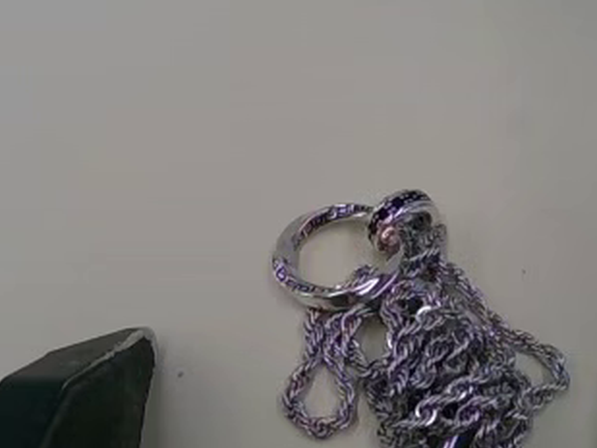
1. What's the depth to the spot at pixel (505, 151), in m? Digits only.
0.13
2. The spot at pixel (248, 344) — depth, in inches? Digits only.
4
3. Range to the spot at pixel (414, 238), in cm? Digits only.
11
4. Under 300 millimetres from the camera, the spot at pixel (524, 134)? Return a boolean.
True
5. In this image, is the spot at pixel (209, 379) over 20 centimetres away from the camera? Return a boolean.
False
